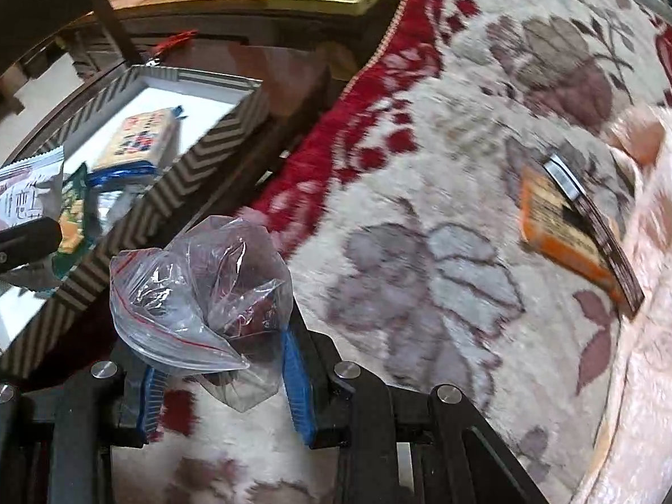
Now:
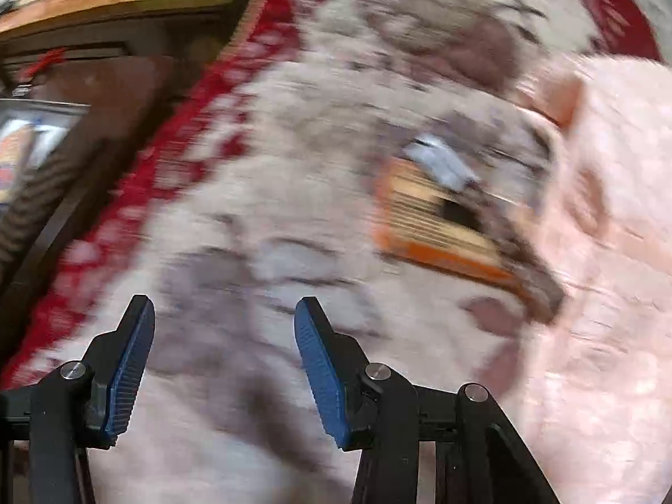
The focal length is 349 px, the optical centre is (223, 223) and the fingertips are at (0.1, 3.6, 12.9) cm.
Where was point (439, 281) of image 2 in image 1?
[561, 273]
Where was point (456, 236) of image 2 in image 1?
[578, 237]
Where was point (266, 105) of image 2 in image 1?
[420, 111]
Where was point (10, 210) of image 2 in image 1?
[181, 163]
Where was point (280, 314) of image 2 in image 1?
[452, 284]
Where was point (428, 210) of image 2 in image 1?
[559, 214]
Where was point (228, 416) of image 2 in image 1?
[412, 368]
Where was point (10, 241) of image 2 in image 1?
[174, 195]
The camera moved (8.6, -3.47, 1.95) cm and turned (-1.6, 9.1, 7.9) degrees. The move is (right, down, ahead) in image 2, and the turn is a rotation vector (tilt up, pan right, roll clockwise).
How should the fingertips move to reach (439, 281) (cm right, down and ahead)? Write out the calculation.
Same point in image 1: (561, 273)
Lens distortion: too large to triangulate
Depth ~ 17.3 cm
Right of the camera ~ 12.6 cm
Down from the camera ~ 3.4 cm
Offset = (right, down, depth) - fingertips = (12.6, 3.4, 17.3) - (0.1, 3.6, 12.9) = (12.5, -0.2, 4.4) cm
Between the fingers? no
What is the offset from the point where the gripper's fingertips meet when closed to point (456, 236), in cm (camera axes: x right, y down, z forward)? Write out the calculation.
Same point in image 1: (578, 237)
Lens distortion: too large to triangulate
Depth ~ 16.2 cm
Right of the camera ~ 12.9 cm
Down from the camera ~ 0.7 cm
Offset = (right, down, depth) - fingertips = (12.9, 0.7, 16.2) - (0.1, 3.6, 12.9) = (12.8, -2.9, 3.3) cm
Between the fingers? no
